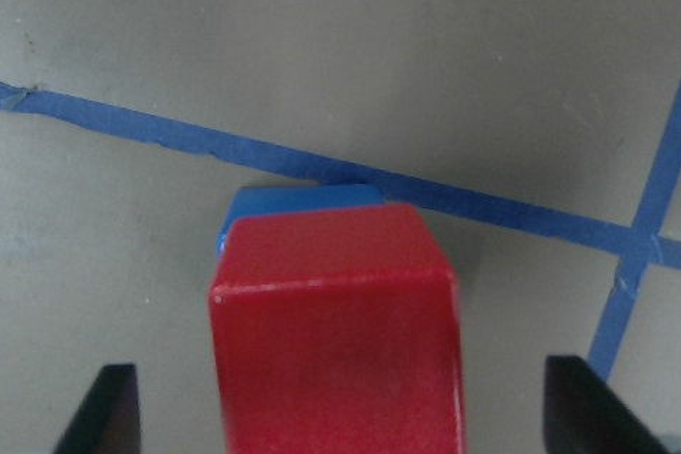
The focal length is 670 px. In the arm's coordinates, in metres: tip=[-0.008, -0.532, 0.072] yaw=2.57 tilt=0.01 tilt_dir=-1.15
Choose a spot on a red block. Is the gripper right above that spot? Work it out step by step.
Red block: pixel (335, 351)
Spot straight below the gripper: (336, 374)
Gap right in the image ≈ -0.001 m
Gap up in the image ≈ 0.017 m
Image right, in the arm's axes = (cos(yaw), sin(yaw)) = (cos(2.57), sin(2.57)) = (-0.841, 0.541)
Image up, in the arm's axes = (-sin(yaw), cos(yaw)) = (-0.541, -0.841)
Move = gap right · image right + gap up · image up = -0.001 · (-0.841, 0.541) + 0.017 · (-0.541, -0.841) = (-0.008, -0.015) m
Target = tip + move = (-0.008, -0.532) + (-0.008, -0.015) = (-0.016, -0.547) m
Distance to move = √((-0.008)² + (-0.015)²) = 0.017 m
Lined up (within 0.02 m)? 0.017 < 0.02, so yes
